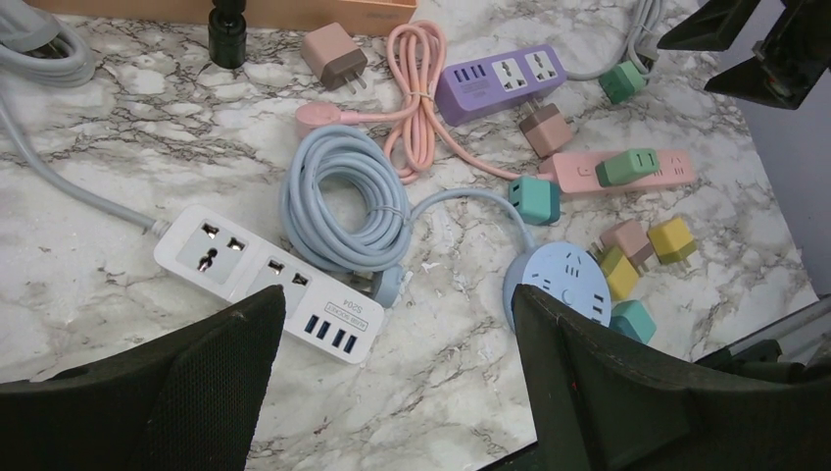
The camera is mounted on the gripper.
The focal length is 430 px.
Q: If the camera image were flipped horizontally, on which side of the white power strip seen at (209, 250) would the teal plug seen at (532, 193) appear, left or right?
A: left
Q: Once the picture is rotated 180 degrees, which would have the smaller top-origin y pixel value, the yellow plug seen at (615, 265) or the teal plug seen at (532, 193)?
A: the yellow plug
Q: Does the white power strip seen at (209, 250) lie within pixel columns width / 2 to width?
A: no
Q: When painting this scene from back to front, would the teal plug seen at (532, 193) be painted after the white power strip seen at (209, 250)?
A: no
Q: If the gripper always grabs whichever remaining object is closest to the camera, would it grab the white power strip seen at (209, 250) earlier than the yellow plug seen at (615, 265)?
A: yes
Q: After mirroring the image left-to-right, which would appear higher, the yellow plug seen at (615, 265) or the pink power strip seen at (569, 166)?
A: the pink power strip
